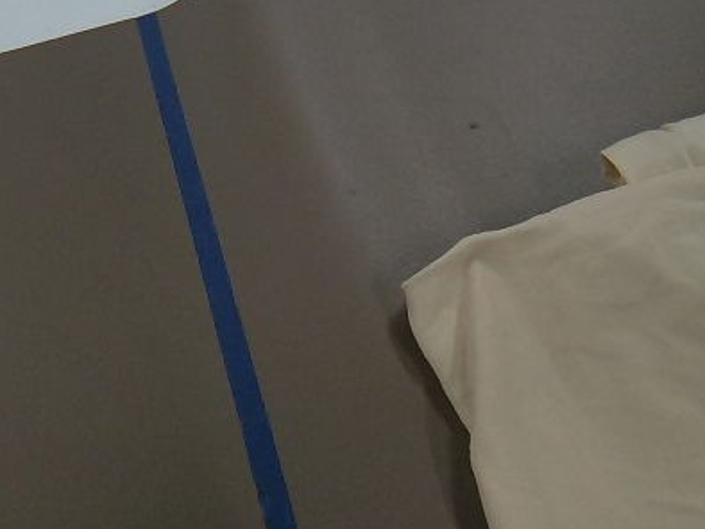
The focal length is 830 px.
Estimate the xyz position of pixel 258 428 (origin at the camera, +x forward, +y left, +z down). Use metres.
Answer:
(0.291, 0.033, 0.057)

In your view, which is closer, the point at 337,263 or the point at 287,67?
the point at 337,263

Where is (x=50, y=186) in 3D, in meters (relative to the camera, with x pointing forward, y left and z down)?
(0.346, 0.128, -0.033)

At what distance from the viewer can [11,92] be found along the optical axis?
0.373 meters

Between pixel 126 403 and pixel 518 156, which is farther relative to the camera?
pixel 518 156

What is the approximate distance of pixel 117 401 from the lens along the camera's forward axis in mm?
297

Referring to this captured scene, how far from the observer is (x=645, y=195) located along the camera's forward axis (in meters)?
0.313

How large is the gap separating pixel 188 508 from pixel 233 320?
7.0cm

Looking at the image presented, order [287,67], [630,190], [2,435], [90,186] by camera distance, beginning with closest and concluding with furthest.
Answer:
[2,435] < [630,190] < [90,186] < [287,67]

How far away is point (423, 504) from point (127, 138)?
197 mm

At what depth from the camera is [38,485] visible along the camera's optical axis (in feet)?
0.930

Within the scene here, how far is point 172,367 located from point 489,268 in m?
0.121

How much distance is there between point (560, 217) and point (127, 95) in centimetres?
19.5

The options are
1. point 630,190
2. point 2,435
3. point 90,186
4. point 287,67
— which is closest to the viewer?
point 2,435

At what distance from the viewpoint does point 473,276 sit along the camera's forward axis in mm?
303

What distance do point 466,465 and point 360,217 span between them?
4.16 inches

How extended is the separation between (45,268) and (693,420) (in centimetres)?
24.5

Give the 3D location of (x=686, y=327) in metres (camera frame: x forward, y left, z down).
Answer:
(0.303, -0.118, 0.022)

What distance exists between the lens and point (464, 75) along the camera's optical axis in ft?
1.202

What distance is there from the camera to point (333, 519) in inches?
10.83

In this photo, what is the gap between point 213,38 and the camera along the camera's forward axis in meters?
0.383

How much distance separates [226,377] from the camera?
30.1 cm

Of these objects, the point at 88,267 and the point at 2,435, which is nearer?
the point at 2,435
